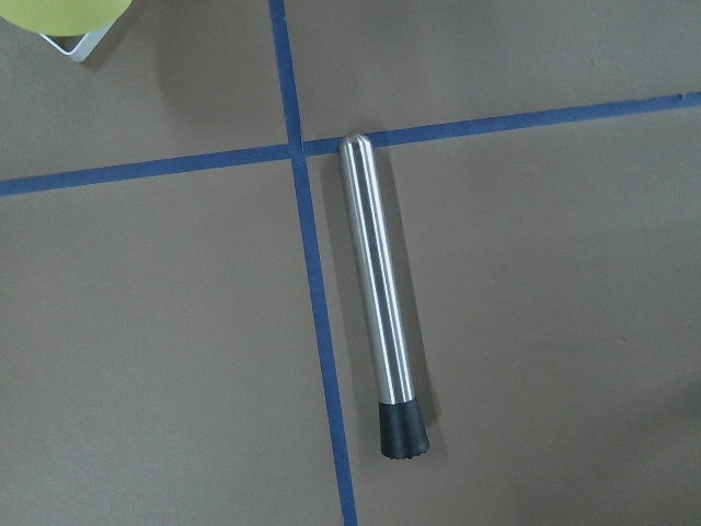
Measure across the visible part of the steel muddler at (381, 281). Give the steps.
Physical span ≈ 21.1 cm
Opposite edges: (361, 135), (406, 458)
Apparent span = √((406 − 361)² + (458 − 135)²) = 326 px
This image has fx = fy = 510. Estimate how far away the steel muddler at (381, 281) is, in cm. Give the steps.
Distance = focal length × physical span ÷ apparent span = 510 × 21.1 ÷ 326 = 33.0 cm
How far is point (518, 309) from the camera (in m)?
0.353
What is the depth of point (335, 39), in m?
0.335
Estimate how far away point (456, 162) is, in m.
0.345
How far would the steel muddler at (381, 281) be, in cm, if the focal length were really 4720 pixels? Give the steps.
Distance = focal length × physical span ÷ apparent span = 4720 × 21.1 ÷ 326 = 305.5 cm
